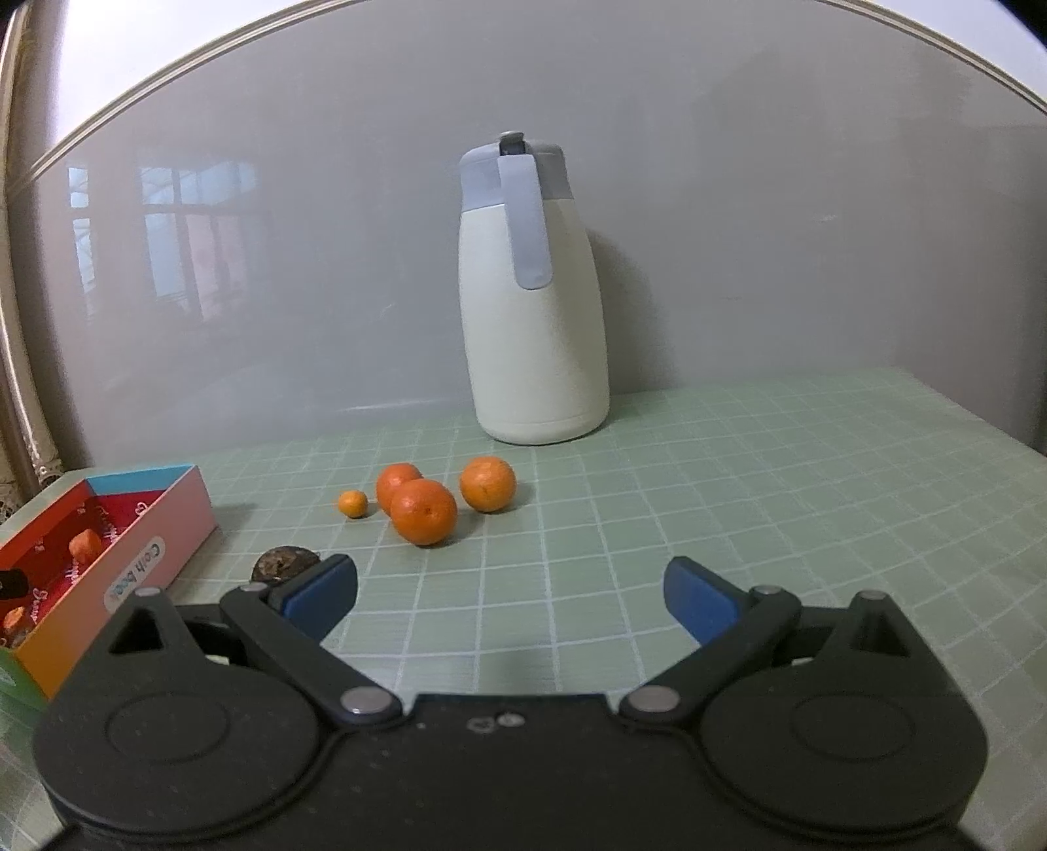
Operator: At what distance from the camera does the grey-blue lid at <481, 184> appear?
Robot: approximately 35.4 cm
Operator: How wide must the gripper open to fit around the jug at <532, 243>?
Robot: approximately 11.8 cm
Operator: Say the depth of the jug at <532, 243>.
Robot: approximately 31.8 cm
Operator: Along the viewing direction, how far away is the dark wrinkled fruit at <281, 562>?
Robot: approximately 25.6 cm
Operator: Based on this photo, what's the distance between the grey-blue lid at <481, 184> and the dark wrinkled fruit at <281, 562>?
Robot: approximately 31.6 cm
